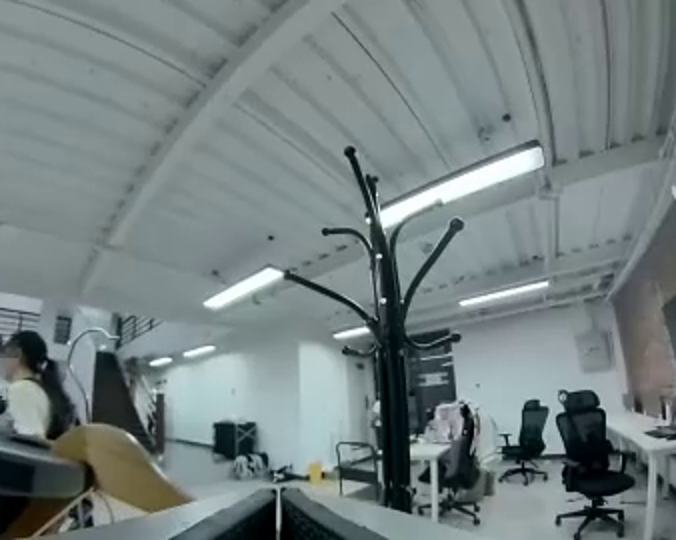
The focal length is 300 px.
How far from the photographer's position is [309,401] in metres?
4.470

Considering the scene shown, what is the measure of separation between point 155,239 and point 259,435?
365.9cm

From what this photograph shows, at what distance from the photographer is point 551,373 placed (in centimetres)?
443.7

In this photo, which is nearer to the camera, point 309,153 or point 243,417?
point 309,153

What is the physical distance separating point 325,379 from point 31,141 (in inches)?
188.62

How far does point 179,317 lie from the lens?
4084 mm

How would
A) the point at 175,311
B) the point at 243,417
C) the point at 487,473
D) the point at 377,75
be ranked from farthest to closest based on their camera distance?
the point at 243,417 > the point at 175,311 > the point at 487,473 > the point at 377,75

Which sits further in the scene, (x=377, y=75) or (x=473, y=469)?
(x=473, y=469)

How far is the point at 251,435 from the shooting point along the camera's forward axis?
4568 millimetres

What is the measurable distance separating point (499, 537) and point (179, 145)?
3826 mm

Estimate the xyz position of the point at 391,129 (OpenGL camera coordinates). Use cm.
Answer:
(36.1, 92.8, -201.8)

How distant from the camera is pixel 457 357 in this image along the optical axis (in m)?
5.458

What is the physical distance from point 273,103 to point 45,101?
135.3 cm

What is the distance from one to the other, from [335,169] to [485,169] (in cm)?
101.6

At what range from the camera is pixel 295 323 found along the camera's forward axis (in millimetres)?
4859

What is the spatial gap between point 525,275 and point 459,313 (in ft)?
5.422

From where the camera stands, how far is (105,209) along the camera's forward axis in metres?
2.181

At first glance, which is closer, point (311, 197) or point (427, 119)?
point (427, 119)

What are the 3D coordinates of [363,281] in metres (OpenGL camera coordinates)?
(0.351, -0.148, -4.295)

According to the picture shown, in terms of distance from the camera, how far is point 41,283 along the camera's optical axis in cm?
281.3

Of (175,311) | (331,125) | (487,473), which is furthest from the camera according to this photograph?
(175,311)

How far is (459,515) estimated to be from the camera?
242.1 centimetres

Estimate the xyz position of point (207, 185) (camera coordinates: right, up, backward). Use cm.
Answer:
(-97.9, 69.5, -222.4)
